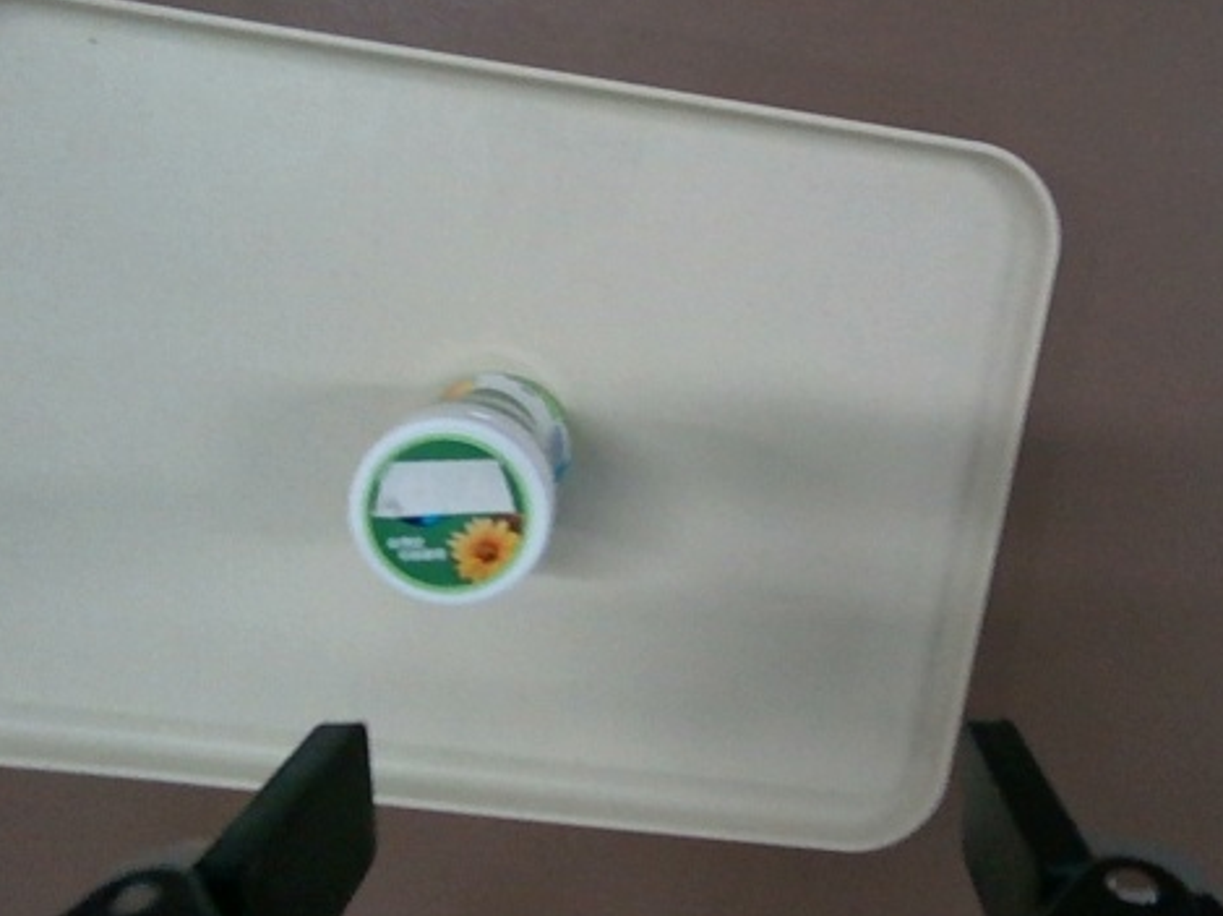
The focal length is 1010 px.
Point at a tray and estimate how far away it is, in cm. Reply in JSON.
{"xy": [204, 249], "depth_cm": 34.1}
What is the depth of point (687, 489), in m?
0.37
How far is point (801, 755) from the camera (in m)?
0.39
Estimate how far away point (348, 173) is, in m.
0.34
